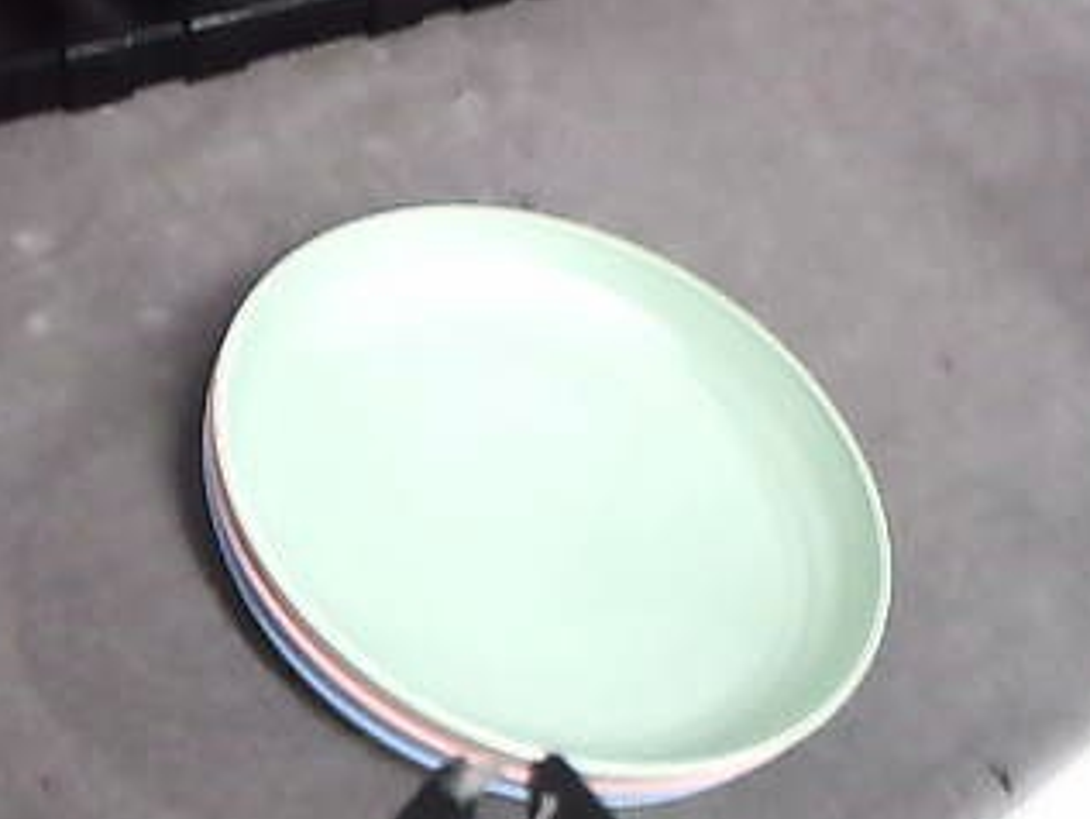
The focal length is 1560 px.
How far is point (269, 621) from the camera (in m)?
0.409
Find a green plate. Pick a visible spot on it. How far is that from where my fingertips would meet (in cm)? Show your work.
Where the fingertips would meet: pixel (516, 810), depth ≈ 12.3 cm
Green plate: pixel (541, 483), depth ≈ 47.9 cm
Ahead = object depth − fingertip depth = 47.9 − 12.3 = 35.6 cm
Right of the fingertips ≈ 1.1 cm
Down from the fingertips ≈ -1.5 cm
Total distance = √(ahead² + right² + down²) = √(35.6² + 1.1² + (-1.5)²) = 35.6 cm
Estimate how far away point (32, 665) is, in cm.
40.5
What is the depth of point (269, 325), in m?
0.458
